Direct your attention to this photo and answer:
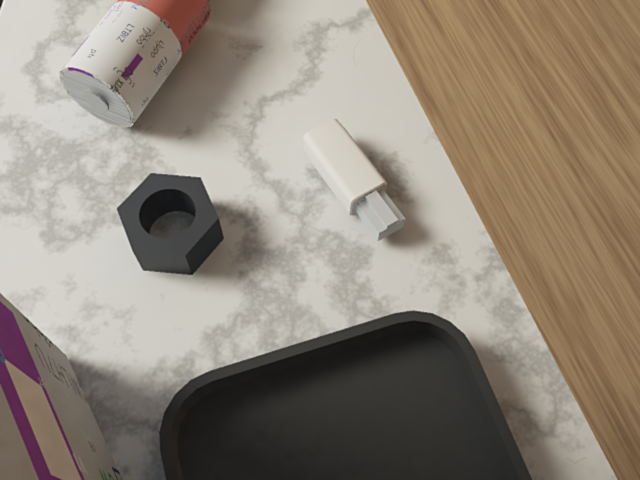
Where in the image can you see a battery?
(131,56)

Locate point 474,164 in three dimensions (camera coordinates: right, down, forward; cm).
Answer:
(5.7, -2.8, 26.0)

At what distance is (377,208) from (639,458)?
0.384 feet

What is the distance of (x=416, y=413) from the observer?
0.769 ft

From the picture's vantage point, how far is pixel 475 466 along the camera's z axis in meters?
0.227

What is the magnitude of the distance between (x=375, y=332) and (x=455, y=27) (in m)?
0.107

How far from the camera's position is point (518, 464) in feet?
0.710

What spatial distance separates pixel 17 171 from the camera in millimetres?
279

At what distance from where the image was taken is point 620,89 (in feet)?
0.543

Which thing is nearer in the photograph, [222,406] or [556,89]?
[556,89]

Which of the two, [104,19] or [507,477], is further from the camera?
[104,19]

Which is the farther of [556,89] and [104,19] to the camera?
[104,19]

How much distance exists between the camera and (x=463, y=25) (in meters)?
0.234

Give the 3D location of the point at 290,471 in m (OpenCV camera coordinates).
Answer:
(-0.009, 0.074, 0.226)

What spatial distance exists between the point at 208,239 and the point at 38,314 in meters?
0.066

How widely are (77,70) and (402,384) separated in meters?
0.164

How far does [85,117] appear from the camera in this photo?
29.1 centimetres

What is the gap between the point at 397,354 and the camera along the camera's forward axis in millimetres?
243
